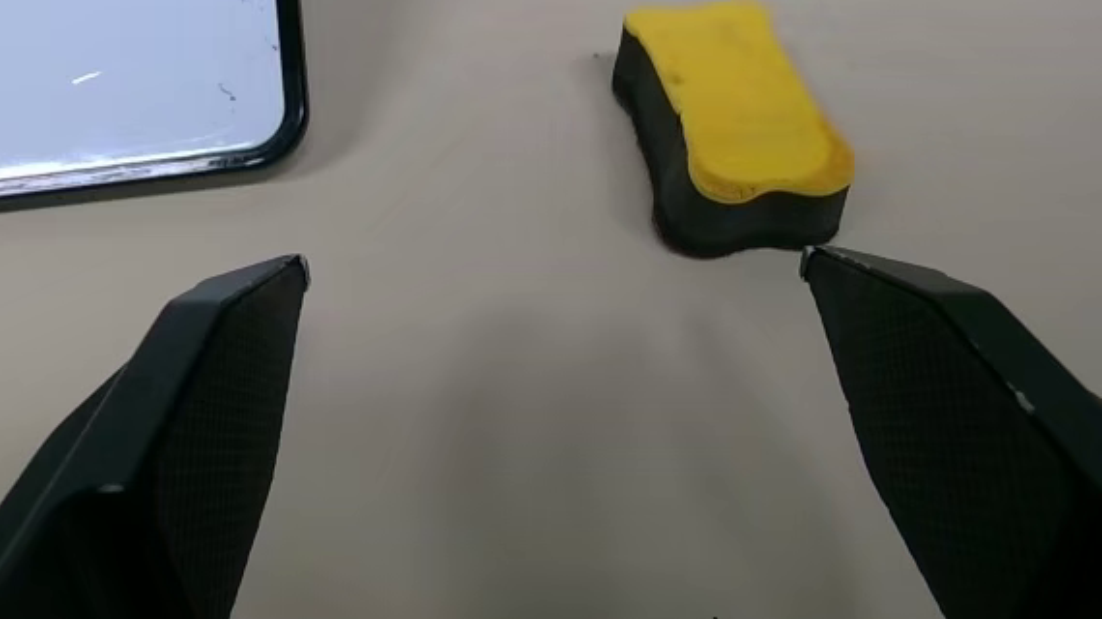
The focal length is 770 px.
From the image, the width of the eraser at column 729, row 124 is estimated at 1.5 inches.
